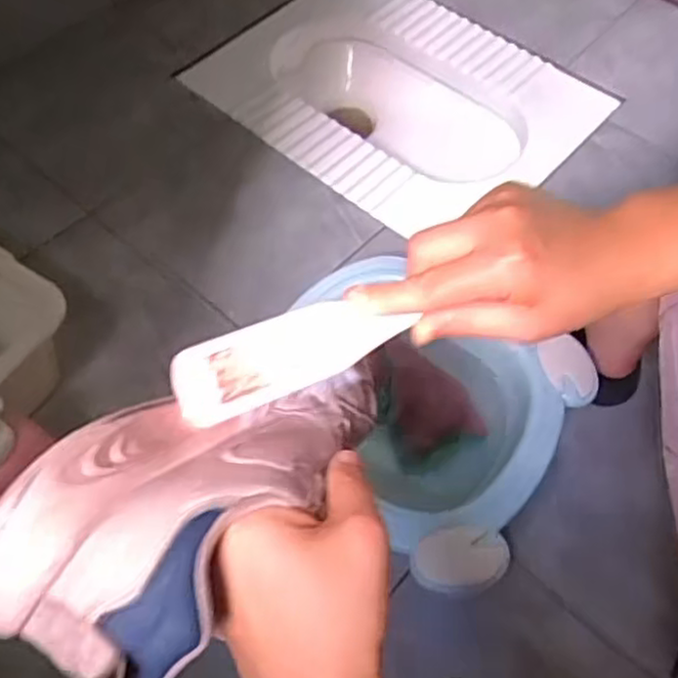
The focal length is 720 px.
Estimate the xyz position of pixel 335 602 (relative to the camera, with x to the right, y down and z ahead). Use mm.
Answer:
(-1, 99, 279)

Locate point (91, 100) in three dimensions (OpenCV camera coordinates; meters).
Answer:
(-0.369, -0.356, 1.055)

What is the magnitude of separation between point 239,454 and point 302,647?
8.0 centimetres

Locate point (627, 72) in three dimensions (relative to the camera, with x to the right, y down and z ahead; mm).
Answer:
(436, -403, 1050)

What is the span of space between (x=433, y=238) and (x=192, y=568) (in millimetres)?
193

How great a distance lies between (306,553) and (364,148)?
797 millimetres

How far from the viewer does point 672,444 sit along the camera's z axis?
0.575 metres

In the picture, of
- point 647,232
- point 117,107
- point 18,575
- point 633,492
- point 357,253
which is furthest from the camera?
point 117,107

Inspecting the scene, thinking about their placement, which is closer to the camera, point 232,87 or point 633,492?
point 633,492

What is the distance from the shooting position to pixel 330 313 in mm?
359

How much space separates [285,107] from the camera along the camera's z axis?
3.435ft

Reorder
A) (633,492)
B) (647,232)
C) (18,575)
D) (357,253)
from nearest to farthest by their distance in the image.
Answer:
(18,575) < (647,232) < (633,492) < (357,253)

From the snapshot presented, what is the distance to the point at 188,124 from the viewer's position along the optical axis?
1.004m

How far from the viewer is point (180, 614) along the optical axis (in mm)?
266

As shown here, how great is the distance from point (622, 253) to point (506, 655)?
1.501 feet

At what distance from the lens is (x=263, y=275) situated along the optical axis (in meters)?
0.851

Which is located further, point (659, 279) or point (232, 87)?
point (232, 87)

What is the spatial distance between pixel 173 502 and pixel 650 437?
60.8 centimetres

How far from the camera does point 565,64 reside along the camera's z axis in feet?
3.480

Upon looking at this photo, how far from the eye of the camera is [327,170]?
3.220ft

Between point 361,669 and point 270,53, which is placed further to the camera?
point 270,53

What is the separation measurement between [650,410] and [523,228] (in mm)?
500

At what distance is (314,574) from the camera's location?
28.2cm
